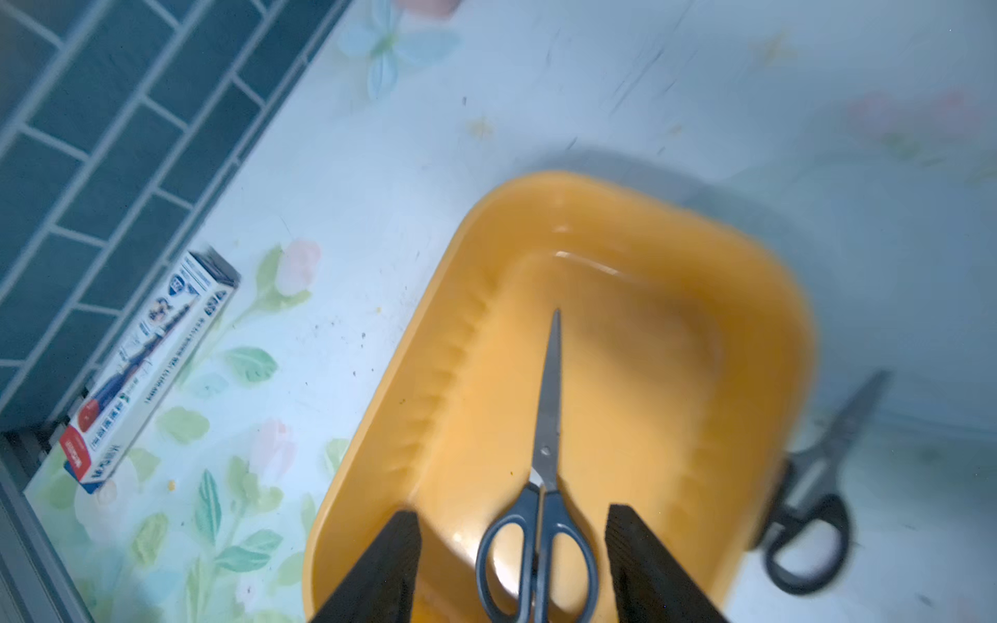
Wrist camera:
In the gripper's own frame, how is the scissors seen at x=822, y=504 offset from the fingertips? Move the gripper 162 millimetres right, 70 millimetres down and 58 millimetres forward.
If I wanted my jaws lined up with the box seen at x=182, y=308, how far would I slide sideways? 251 millimetres left or so.
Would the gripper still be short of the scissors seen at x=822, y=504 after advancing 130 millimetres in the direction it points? no
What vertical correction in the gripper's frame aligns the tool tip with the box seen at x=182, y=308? For the arm to point straight at the box seen at x=182, y=308, its up/down shift in gripper coordinates is 26 millimetres down.
